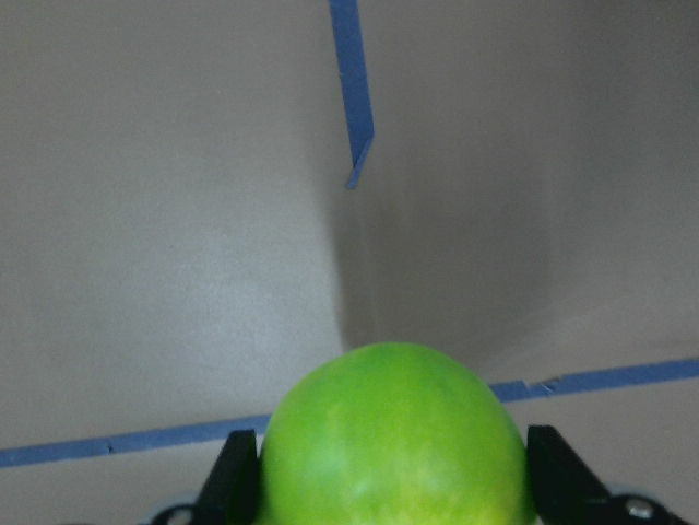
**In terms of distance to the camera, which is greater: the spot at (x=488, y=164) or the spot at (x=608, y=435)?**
the spot at (x=608, y=435)

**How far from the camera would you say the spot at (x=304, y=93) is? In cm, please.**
about 18.9cm

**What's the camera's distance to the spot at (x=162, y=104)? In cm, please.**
about 19.2cm

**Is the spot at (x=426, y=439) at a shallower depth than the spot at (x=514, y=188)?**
yes

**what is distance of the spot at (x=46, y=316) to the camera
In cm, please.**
about 21.8cm

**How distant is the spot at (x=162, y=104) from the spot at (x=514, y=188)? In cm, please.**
about 13.8cm

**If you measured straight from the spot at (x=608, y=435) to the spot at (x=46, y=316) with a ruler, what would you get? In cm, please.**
about 25.1cm

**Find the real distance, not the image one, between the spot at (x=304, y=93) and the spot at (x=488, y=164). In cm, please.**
about 7.5cm

